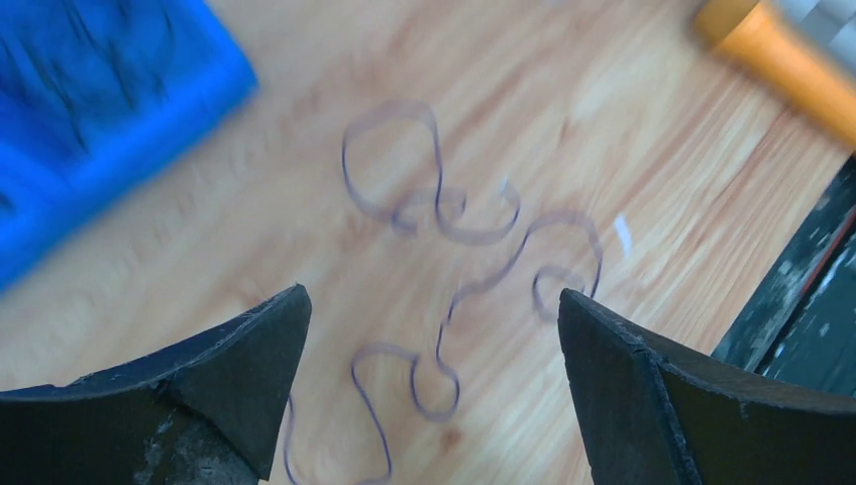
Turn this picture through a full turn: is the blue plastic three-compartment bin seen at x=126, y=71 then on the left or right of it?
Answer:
left
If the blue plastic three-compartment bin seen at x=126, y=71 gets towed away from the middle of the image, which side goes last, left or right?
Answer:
right
